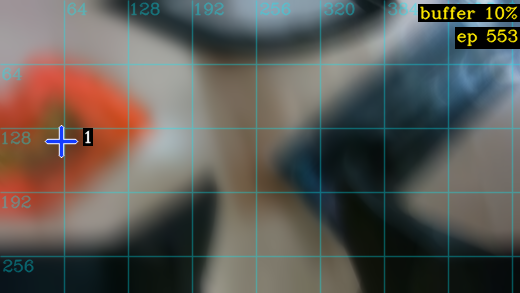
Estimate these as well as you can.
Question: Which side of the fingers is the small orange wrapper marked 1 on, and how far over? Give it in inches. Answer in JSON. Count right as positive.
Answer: {"right_in": -3.9}

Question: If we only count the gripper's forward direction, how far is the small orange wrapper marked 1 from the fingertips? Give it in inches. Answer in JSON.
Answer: {"result_in": 0.6}

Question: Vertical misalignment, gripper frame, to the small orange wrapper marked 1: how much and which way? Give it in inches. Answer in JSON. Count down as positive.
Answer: {"down_in": -0.6}

